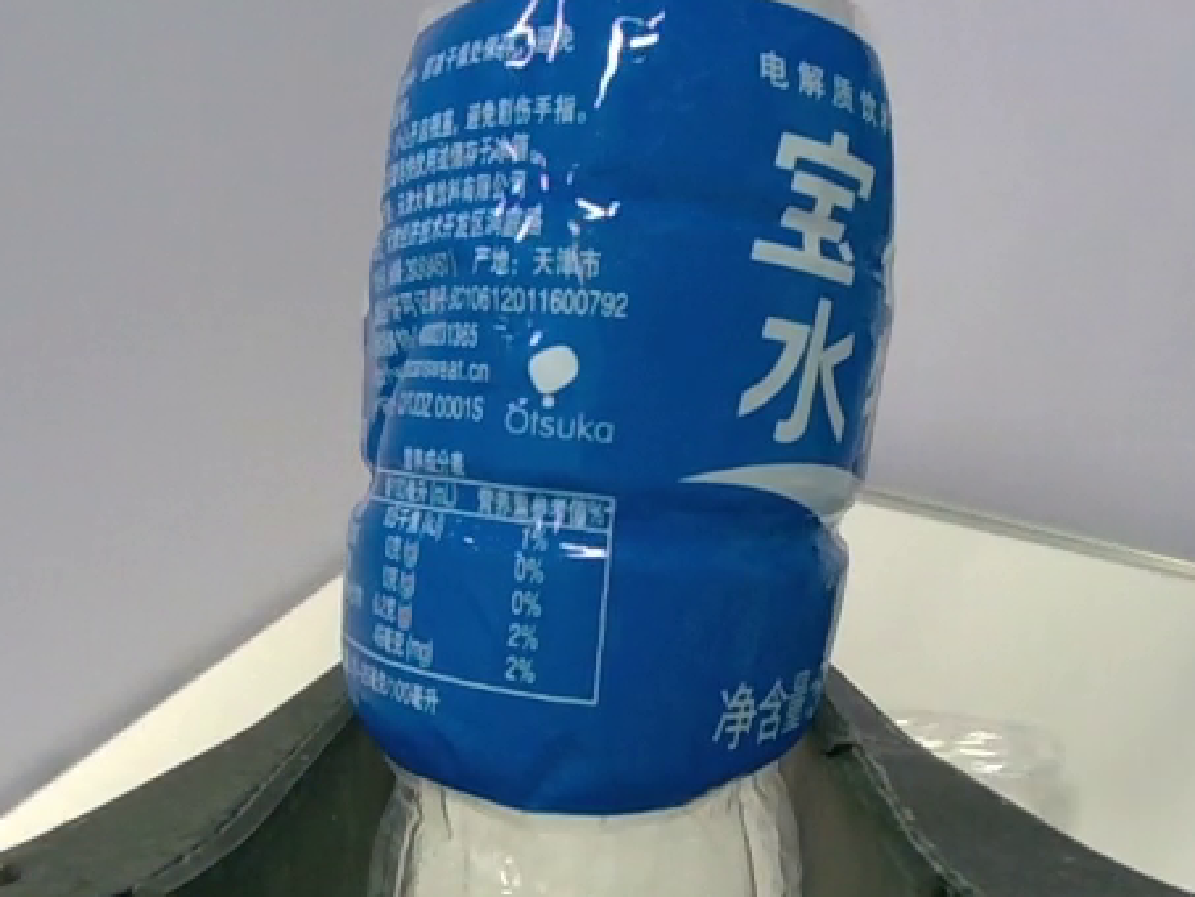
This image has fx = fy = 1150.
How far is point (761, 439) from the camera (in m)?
0.097
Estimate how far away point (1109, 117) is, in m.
0.762
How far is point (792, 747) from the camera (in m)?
0.119
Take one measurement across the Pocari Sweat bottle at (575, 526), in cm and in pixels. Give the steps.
Physical span ≈ 4.5 cm
Edges: (358, 509), (842, 548)
Span in pixels = √((842 - 358)² + (548 - 509)²) = 486 px
